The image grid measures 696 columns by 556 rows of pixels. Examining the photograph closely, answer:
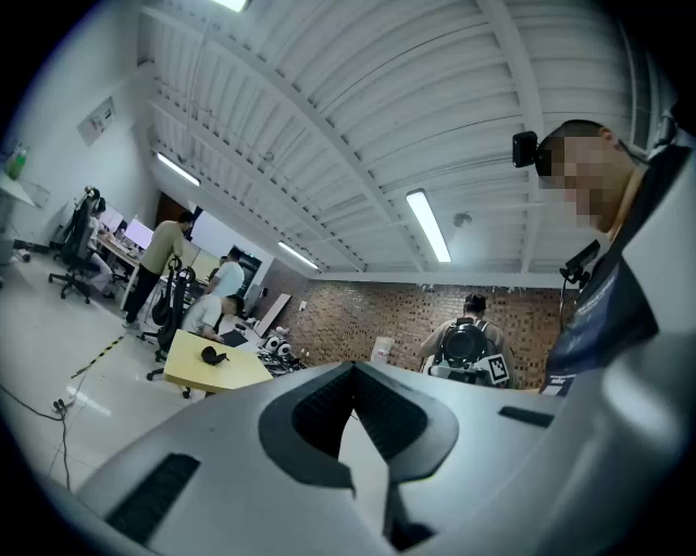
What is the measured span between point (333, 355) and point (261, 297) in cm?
609.3

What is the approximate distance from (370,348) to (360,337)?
1.114ft

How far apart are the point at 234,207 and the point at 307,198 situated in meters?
2.238

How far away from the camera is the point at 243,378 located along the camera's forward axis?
0.723 meters

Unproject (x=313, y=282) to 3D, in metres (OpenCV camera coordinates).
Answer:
(-1.277, 0.075, 5.312)

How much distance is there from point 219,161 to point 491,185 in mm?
4264

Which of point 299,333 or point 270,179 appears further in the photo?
point 299,333

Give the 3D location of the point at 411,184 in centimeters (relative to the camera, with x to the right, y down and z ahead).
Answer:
(71.1, -116.9, 175.3)

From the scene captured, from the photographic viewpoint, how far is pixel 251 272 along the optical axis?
8.541 metres

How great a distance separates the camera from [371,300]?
11.474 ft

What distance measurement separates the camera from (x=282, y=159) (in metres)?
1.935

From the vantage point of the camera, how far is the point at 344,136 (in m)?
1.455

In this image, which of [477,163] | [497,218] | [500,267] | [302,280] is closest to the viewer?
[477,163]

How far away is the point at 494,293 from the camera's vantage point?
6.758ft

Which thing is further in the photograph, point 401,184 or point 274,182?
point 274,182

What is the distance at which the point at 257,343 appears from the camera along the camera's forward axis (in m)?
4.223

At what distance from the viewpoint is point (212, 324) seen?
1234mm

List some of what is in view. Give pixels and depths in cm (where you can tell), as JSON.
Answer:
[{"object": "brick wall", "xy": [359, 321], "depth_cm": 342.5}, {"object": "backpack", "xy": [467, 346]}]
